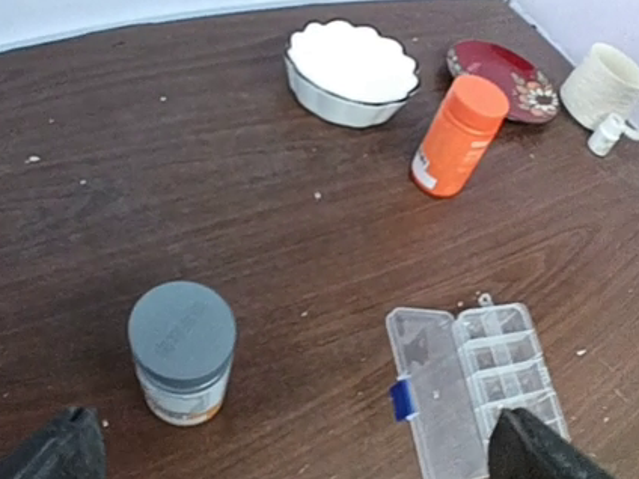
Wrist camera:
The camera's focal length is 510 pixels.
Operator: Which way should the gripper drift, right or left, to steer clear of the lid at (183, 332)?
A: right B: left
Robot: A
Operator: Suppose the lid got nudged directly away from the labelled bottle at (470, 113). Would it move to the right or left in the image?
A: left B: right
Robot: A
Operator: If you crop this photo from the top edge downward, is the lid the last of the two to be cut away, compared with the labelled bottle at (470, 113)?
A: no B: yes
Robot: B
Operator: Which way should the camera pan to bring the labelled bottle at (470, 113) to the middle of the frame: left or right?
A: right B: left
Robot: A
